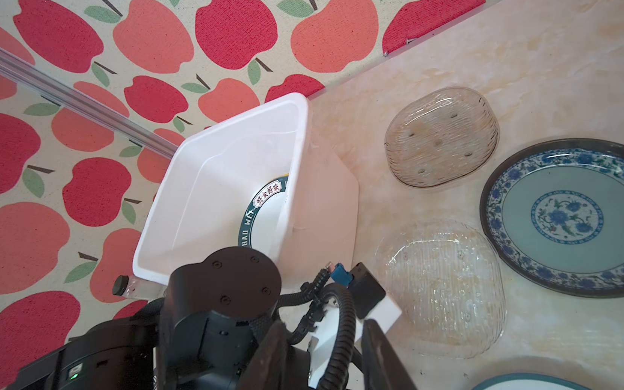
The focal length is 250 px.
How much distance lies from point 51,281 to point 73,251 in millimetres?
72

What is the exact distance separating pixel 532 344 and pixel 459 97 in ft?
1.00

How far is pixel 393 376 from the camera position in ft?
0.22

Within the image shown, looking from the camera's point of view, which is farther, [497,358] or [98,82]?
[98,82]

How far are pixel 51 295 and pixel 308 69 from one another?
2.547 ft

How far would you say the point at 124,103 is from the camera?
2.381ft

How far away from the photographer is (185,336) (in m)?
0.15

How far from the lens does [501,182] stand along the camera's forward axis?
292 mm

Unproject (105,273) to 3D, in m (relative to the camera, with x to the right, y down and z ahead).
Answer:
(-0.554, 0.197, 0.699)

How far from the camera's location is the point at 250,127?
391mm

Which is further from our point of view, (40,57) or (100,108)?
(100,108)

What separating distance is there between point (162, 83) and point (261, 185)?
0.37 m

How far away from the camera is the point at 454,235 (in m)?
0.31

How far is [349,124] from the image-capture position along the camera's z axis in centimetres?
49.5

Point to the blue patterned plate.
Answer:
(578, 216)

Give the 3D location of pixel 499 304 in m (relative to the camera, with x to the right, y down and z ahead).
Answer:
(0.198, 0.108, 0.261)

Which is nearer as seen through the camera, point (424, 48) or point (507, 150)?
point (507, 150)

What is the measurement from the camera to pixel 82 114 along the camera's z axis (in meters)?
0.72
